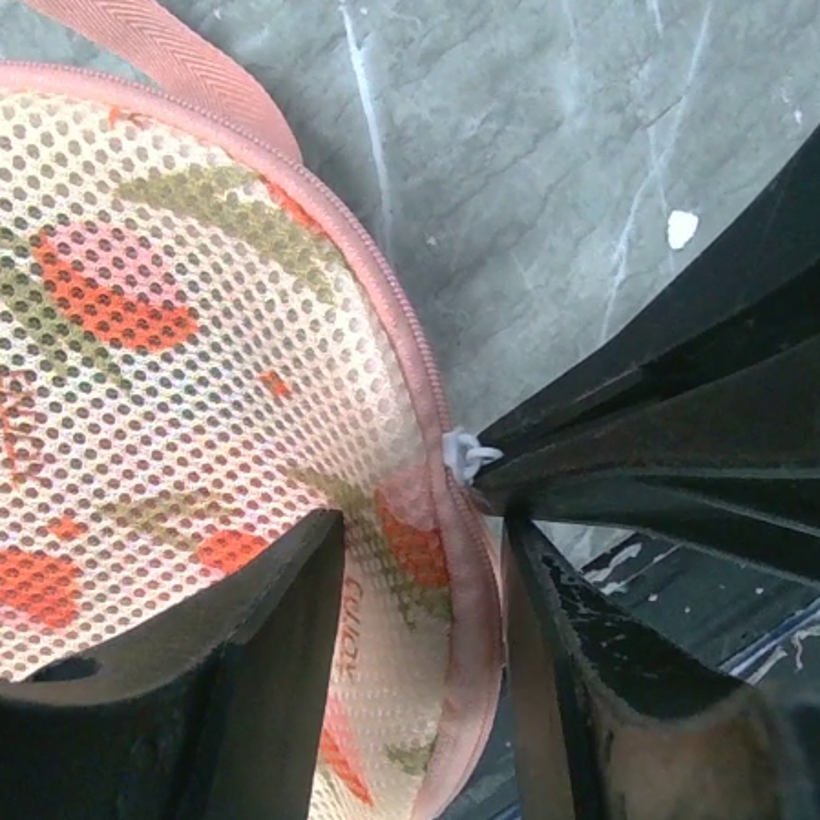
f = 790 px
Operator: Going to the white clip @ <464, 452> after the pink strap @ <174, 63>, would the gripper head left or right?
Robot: Right.
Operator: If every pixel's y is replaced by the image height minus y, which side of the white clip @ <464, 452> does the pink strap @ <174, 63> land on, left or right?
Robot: Left.
